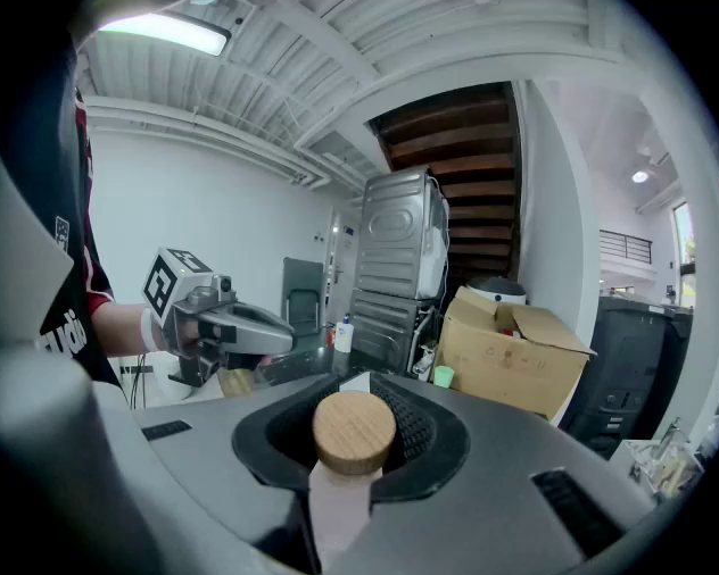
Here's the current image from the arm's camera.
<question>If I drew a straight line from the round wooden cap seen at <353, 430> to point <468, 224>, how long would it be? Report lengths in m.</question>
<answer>It's about 2.41 meters.</answer>
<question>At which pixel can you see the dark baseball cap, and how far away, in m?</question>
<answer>The camera can't see the dark baseball cap from here.</answer>
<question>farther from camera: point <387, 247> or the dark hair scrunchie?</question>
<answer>This image doesn't seem to have a dark hair scrunchie in it.</answer>
